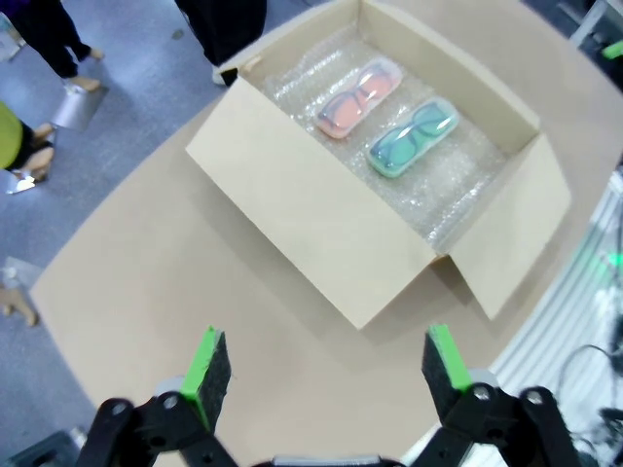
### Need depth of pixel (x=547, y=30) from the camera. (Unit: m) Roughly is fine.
The camera is 0.59 m from pixel (x=547, y=30).

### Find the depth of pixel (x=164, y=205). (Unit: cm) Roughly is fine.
About 50 cm.

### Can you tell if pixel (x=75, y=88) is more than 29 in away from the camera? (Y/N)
Y

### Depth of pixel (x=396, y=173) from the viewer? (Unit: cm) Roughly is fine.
The camera is 48 cm from pixel (x=396, y=173).

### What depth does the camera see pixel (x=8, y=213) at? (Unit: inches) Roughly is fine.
About 58 in.

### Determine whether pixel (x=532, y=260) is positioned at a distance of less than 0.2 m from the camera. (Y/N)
N

